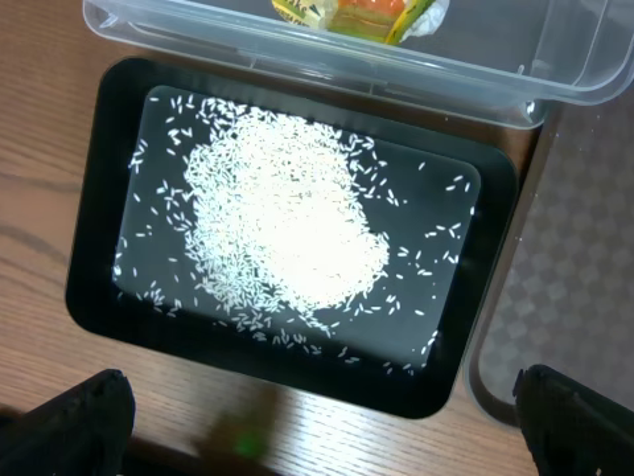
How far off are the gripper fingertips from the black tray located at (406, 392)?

Estimated at 24.3 centimeters.

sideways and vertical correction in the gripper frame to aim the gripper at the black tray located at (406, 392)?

Go 6.4 centimeters right and 16.8 centimeters down.

